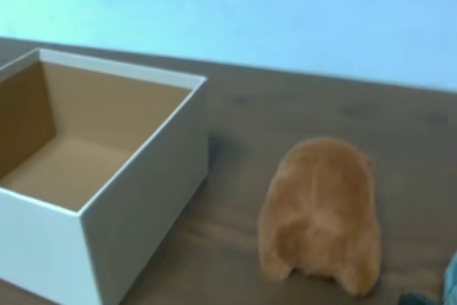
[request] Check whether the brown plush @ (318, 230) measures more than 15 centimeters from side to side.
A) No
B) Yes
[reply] A) No
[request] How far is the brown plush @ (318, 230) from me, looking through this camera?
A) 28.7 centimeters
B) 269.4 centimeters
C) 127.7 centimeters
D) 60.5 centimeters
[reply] A) 28.7 centimeters
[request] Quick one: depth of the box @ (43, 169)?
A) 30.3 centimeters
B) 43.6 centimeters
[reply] B) 43.6 centimeters
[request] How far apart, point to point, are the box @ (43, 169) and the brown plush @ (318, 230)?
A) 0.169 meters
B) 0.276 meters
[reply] B) 0.276 meters
